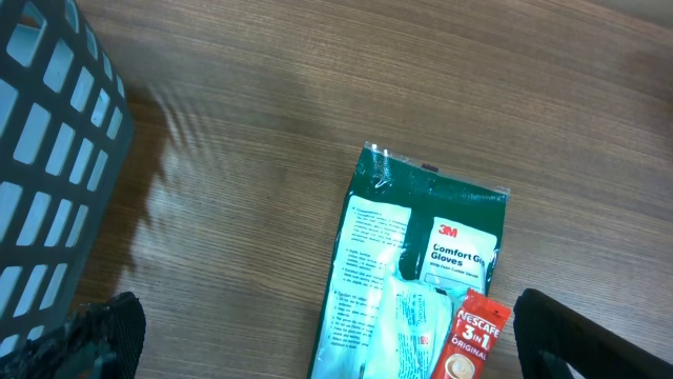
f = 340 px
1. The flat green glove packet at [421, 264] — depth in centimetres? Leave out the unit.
27.5
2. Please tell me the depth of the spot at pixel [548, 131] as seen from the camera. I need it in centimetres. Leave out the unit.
33.5
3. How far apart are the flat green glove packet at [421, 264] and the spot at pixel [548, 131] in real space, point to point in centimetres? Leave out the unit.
19.4
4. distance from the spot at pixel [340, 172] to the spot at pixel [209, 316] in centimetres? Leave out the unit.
15.4
